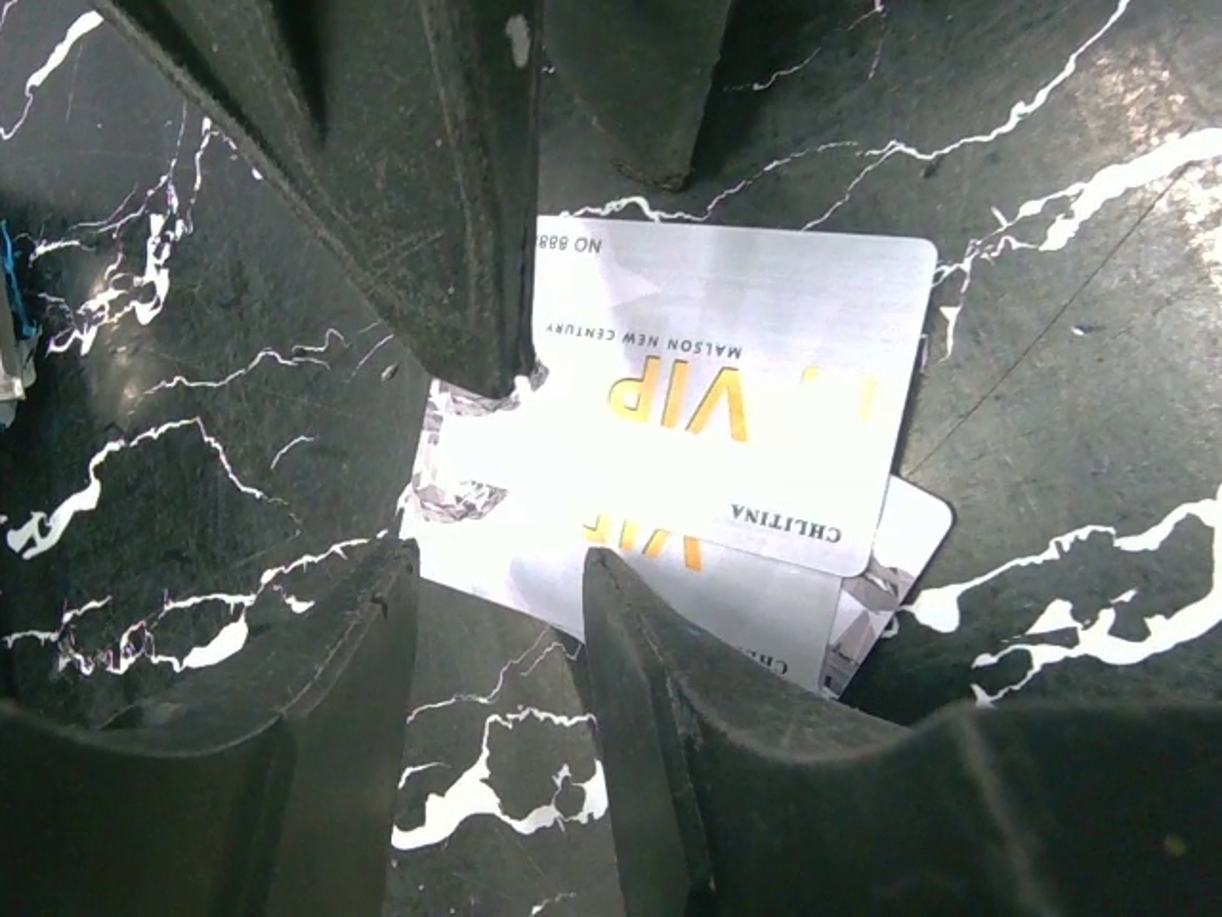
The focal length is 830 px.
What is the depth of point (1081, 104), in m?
0.122
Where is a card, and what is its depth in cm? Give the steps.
Location: (701, 419)
Edges: (648, 524), (722, 227)
Size in the image = √((722 - 648)² + (524 - 227)²) = 306 px
Physical size ≈ 5.5 cm
Depth = focal length · physical size / size in the image = 830 · 5.5 / 306 = 14.9 cm
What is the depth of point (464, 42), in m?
0.072
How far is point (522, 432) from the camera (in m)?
0.164
